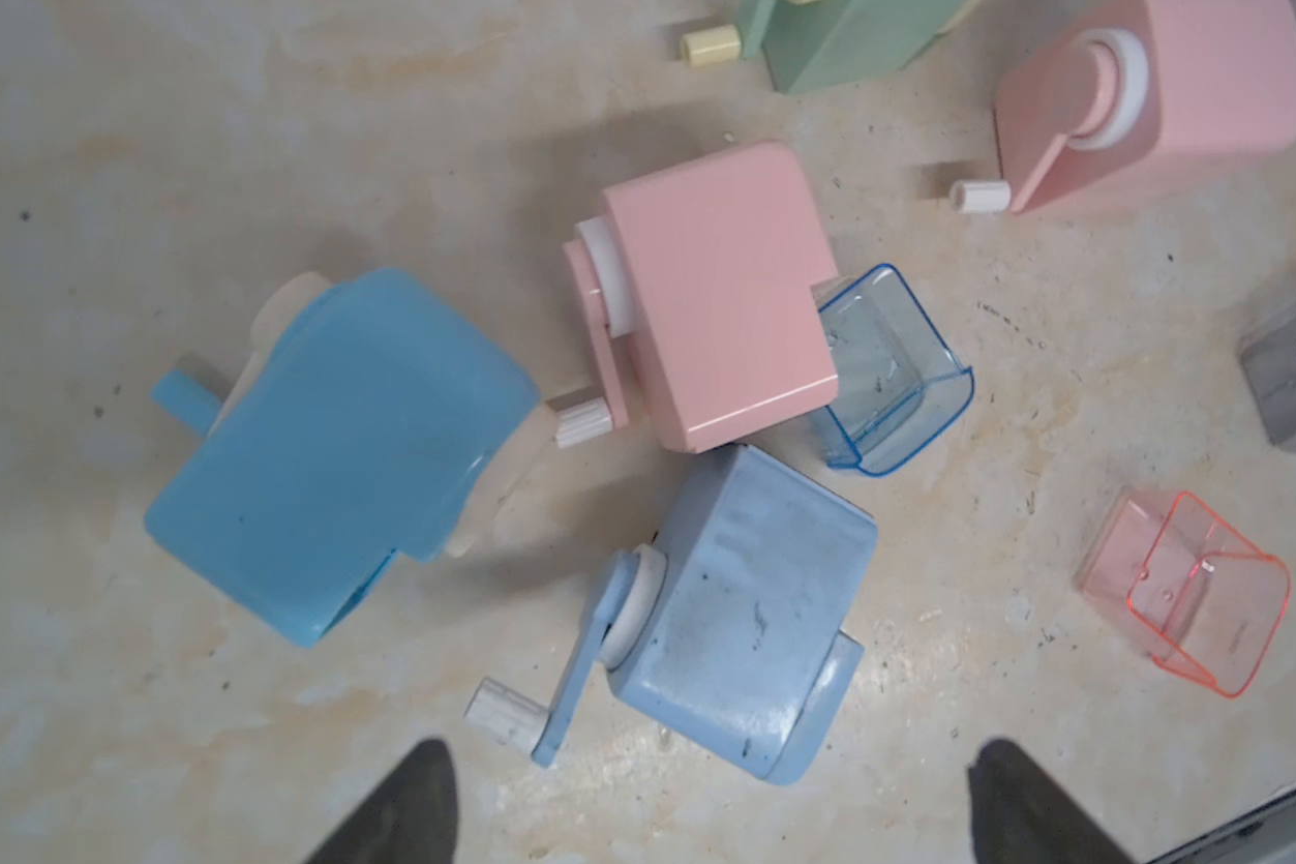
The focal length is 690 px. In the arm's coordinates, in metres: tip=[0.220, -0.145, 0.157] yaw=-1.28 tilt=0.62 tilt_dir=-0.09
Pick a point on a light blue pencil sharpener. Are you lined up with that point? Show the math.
Light blue pencil sharpener: pixel (717, 643)
Going straight down, the gripper lands at: (603, 599)
Gap right in the picture ≈ 0.028 m
Gap up in the picture ≈ -0.008 m
Picture right, in the arm's axes = (cos(yaw), sin(yaw)) = (cos(-1.28), sin(-1.28)) = (0.287, -0.958)
Picture up, in the arm's axes = (-sin(yaw), cos(yaw)) = (0.958, 0.287)
Move = gap right × picture right + gap up × picture up = 0.028 × (0.287, -0.958) + (-0.008) × (0.958, 0.287) = (0.000, -0.029) m
New position = tip + move = (0.220, -0.145) + (0.000, -0.029) = (0.220, -0.174) m
Length of the move = √(0.000² + (-0.029)²) = 0.029 m
Lined up (within 0.02 m)? 0.029 ≥ 0.02, so no
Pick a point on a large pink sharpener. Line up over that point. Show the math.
Large pink sharpener: pixel (703, 255)
Going straight down, the gripper lands at: (603, 599)
Gap right in the picture ≈ 0.024 m
Gap up in the picture ≈ 0.089 m
Picture right, in the arm's axes = (cos(yaw), sin(yaw)) = (cos(-1.28), sin(-1.28)) = (0.287, -0.958)
Picture up, in the arm's axes = (-sin(yaw), cos(yaw)) = (0.958, 0.287)
Move = gap right × picture right + gap up × picture up = 0.024 × (0.287, -0.958) + 0.089 × (0.958, 0.287) = (0.092, 0.003) m
New position = tip + move = (0.220, -0.145) + (0.092, 0.003) = (0.312, -0.142) m
Length of the move = √(0.092² + 0.003²) = 0.092 m
Lined up before moving (within 0.02 m)? 0.092 ≥ 0.02, so no
